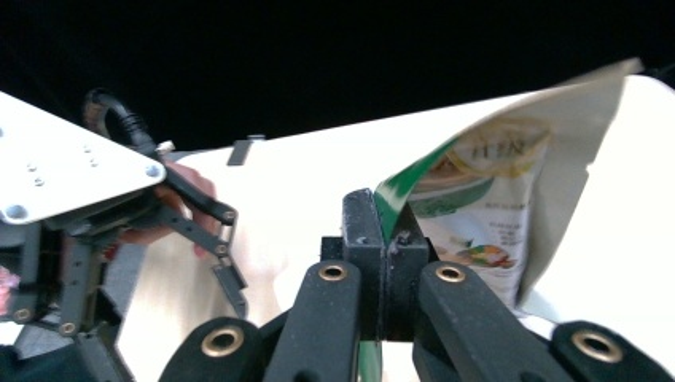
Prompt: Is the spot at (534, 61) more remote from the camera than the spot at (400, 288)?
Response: yes

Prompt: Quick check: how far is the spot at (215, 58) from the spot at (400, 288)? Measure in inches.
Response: I'd say 38.3 in.

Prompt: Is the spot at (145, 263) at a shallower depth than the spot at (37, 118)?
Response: no

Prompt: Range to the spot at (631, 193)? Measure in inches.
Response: 12.5 in.

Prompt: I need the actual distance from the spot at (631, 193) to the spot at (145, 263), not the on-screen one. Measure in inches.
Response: It comes to 18.1 in.

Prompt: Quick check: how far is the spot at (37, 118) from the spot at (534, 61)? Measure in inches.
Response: My estimate is 39.0 in.

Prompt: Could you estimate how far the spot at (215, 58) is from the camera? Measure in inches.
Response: That's 35.9 in.

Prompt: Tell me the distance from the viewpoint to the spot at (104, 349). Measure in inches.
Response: I'd say 7.3 in.

